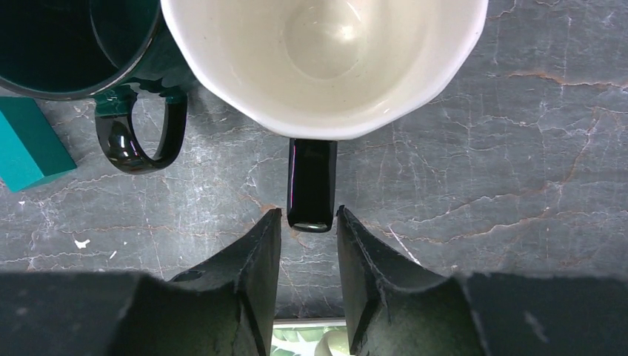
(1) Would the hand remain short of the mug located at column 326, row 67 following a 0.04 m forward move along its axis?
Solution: yes
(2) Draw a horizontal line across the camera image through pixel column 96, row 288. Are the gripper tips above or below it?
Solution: above
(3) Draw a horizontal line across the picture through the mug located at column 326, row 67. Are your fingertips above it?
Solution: no
